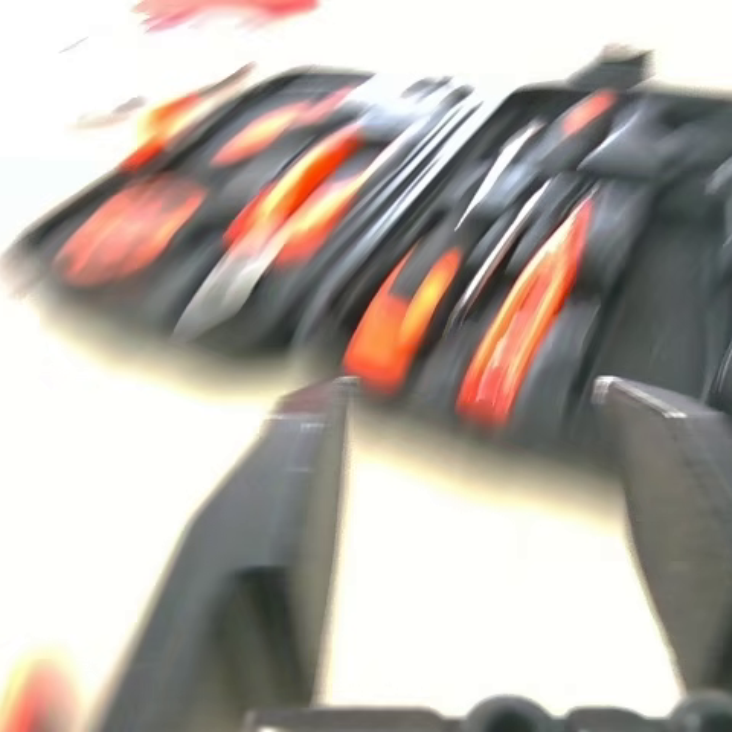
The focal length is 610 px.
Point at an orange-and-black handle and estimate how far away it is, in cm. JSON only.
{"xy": [507, 351], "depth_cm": 18.6}
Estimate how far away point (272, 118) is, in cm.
30.6
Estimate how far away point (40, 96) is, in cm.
43.0
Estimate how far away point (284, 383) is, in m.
0.202
